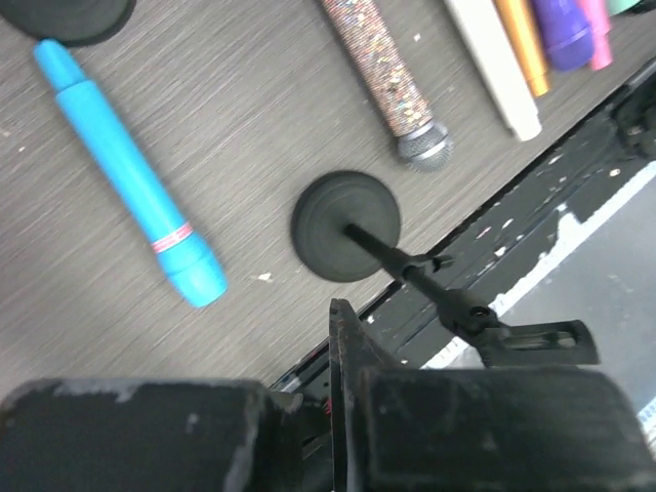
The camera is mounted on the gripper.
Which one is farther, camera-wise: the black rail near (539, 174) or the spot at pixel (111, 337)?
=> black rail near (539, 174)
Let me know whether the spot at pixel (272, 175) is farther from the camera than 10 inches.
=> yep
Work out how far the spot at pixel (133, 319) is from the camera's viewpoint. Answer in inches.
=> 16.4
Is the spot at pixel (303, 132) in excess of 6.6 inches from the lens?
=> yep
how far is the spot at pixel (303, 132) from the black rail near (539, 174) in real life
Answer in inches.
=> 11.3
